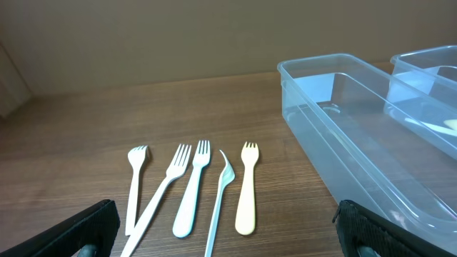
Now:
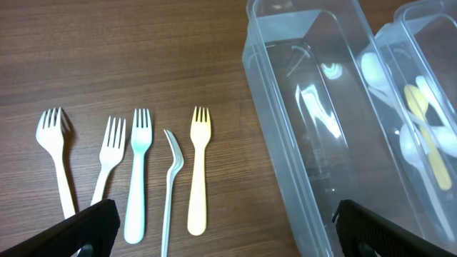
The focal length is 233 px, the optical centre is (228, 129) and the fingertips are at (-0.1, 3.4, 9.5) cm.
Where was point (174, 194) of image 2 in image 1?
[224, 200]
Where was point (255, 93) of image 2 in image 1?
[295, 127]
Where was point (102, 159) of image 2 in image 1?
[167, 173]
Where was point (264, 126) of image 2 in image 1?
[307, 148]
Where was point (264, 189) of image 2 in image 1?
[316, 199]
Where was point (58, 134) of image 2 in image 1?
[142, 154]
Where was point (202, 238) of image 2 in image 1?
[251, 241]
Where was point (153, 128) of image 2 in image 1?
[211, 155]
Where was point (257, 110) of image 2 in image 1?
[299, 141]
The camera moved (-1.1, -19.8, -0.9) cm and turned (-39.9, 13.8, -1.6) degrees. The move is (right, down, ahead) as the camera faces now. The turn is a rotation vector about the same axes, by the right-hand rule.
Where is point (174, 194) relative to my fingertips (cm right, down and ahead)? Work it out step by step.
In image 1: (224, 200)
Lens distortion: small
Corrected for the turn = (224, 200) rotated by (39.9, -13.8, 1.6) degrees = (163, 28)
Parallax in y = 28 - 194 = -166 px
Pixels from centre = 28 - 129 = -101 px
Depth = (focal length * move down - pixels from centre * move ahead) / parallax = (233 * (-19.8) - (-101) * (-0.9)) / (-166) = (-4613.4 - 90.9) / (-166) = -4704.3 / (-166) = 28.3 cm
Right of the camera = (x - centre x) * depth / focal length = (174 - 228) * 28.3 / 233 = -6.6 cm
Down from the camera = (y - centre y) * depth / focal length = (194 - 129) * 28.3 / 233 = 7.9 cm
From the fingertips = (right, down, depth) - fingertips = (-6.6, 7.9, 28.3) - (-0.1, 3.4, 9.5) = (-6.5, 4.5, 18.8) cm
Is that point where the fingertips would close? no
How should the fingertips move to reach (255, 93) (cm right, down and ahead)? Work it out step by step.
In image 1: (295, 127)
Lens distortion: small
Corrected for the turn = (295, 127) rotated by (39.9, -13.8, 1.6) degrees = (248, -63)
Parallax in y = -63 - 93 = -156 px
Pixels from centre = -63 - 129 = -192 px
Depth = (focal length * move down - pixels from centre * move ahead) / parallax = (233 * (-19.8) - (-192) * (-0.9)) / (-156) = (-4613.4 - 172.8) / (-156) = -4786.2 / (-156) = 30.7 cm
Right of the camera = (x - centre x) * depth / focal length = (255 - 228) * 30.7 / 233 = 3.6 cm
Down from the camera = (y - centre y) * depth / focal length = (93 - 129) * 30.7 / 233 = -4.7 cm
From the fingertips = (right, down, depth) - fingertips = (3.6, -4.7, 30.7) - (-0.1, 3.4, 9.5) = (3.7, -8.1, 21.2) cm
Is that point where the fingertips would close? no
